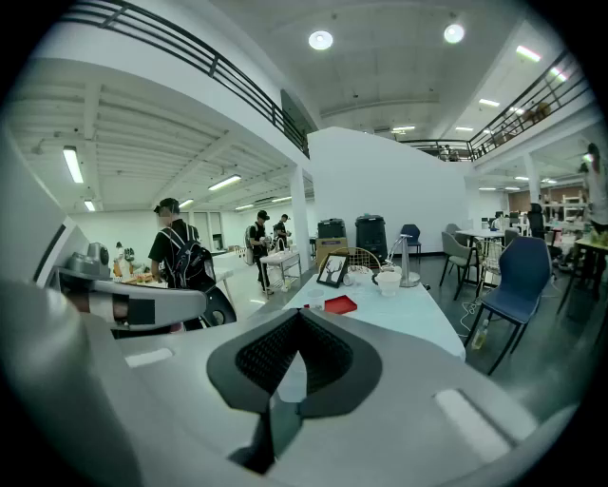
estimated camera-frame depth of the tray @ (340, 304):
55 centimetres
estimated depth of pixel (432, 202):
251 centimetres
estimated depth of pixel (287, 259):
241 centimetres
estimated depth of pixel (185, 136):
156 centimetres
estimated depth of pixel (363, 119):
401 centimetres
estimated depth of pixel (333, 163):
332 centimetres
